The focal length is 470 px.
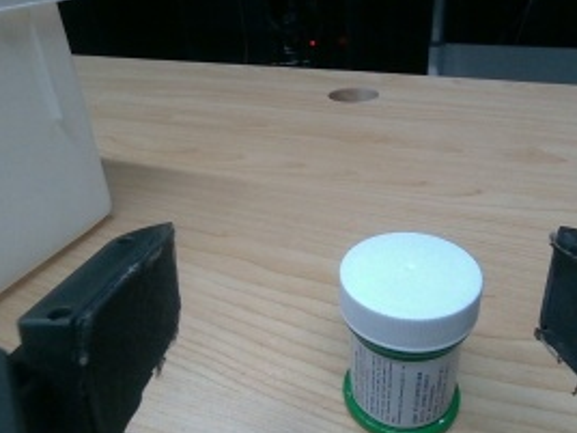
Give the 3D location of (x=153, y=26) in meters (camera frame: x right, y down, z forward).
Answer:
(-0.579, -0.821, 2.079)

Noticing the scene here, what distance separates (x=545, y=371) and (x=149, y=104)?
422mm

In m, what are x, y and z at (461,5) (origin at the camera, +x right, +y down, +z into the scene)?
(0.600, -0.730, 1.600)

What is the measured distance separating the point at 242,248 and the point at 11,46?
135mm

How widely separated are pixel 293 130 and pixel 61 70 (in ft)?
0.62

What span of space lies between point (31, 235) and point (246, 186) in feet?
0.41

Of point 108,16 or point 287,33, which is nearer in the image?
point 287,33

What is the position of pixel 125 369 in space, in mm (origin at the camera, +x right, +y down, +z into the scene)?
(-25, 24, 74)

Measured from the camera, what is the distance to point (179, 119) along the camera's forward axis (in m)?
0.43

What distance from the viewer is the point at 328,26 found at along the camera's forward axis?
1.86 m

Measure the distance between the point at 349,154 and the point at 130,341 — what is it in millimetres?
280

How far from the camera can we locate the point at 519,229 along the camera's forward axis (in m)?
0.24

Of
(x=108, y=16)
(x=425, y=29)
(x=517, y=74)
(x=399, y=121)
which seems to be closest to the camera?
(x=399, y=121)

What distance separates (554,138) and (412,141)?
0.338 feet

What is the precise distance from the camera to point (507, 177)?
0.29 meters

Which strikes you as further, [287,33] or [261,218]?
[287,33]

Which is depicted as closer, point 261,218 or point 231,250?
point 231,250

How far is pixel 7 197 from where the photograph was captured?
8.54 inches

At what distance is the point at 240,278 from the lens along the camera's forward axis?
0.733ft

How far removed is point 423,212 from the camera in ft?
0.86

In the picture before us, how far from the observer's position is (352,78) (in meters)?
0.51

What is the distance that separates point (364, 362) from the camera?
0.14 metres

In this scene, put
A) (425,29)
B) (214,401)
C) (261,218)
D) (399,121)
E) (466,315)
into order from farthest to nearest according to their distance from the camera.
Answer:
1. (425,29)
2. (399,121)
3. (261,218)
4. (214,401)
5. (466,315)
